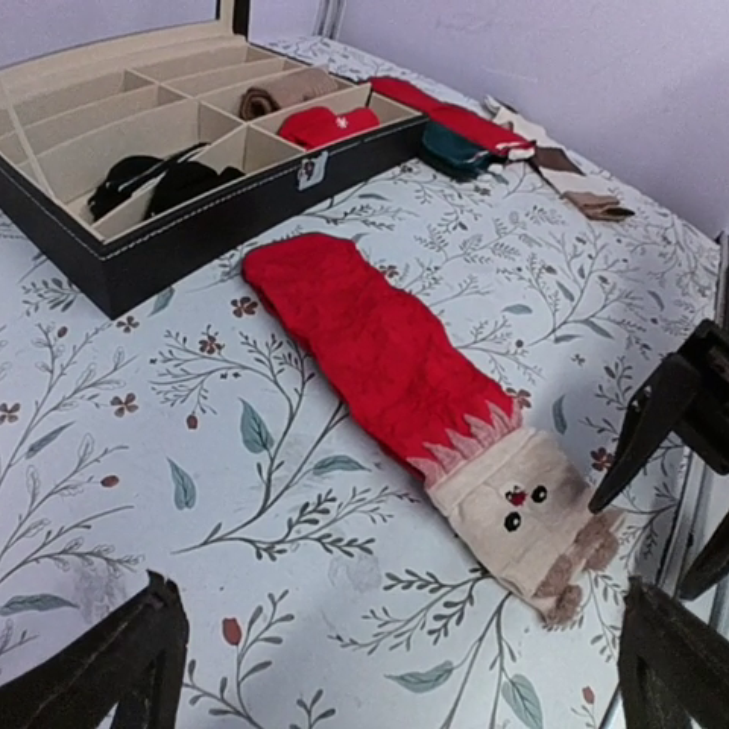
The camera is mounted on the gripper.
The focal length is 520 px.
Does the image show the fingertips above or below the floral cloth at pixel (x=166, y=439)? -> below
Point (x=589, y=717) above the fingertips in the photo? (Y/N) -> N
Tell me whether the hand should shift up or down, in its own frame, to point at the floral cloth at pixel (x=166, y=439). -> down
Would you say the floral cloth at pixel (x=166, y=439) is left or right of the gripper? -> left
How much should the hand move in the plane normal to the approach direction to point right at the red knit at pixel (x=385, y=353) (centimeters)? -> 0.8 left; 2.8 down
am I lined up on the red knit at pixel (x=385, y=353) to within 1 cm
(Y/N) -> N
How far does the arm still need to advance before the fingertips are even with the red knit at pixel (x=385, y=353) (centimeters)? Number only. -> 18.4
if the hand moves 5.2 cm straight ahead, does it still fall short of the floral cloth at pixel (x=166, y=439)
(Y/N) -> Y
